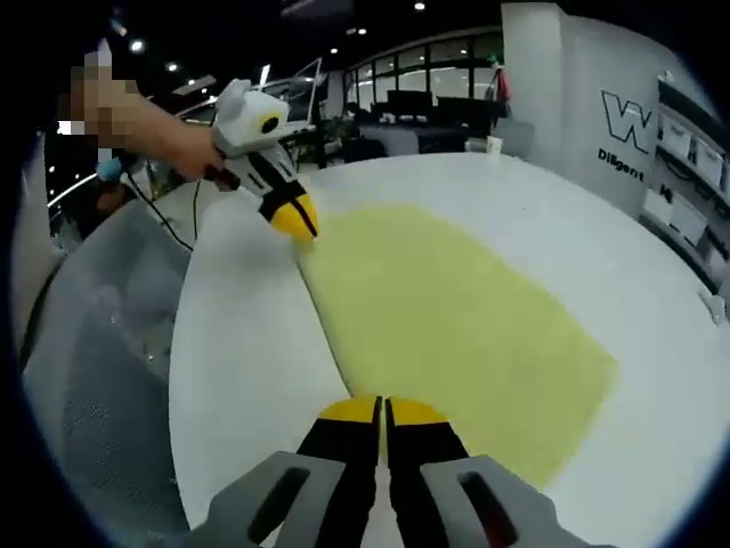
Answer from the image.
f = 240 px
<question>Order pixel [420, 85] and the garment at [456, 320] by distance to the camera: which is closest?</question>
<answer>the garment at [456, 320]</answer>
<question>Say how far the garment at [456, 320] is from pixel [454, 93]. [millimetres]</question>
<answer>~4314 mm</answer>
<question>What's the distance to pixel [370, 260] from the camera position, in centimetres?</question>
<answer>Pixel [370, 260] sits about 27.8 cm away.</answer>
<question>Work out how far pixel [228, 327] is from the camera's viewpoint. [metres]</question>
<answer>Its depth is about 0.209 m.</answer>
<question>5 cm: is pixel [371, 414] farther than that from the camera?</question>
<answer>Yep</answer>
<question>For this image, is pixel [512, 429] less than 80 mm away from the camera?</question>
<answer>Nope</answer>
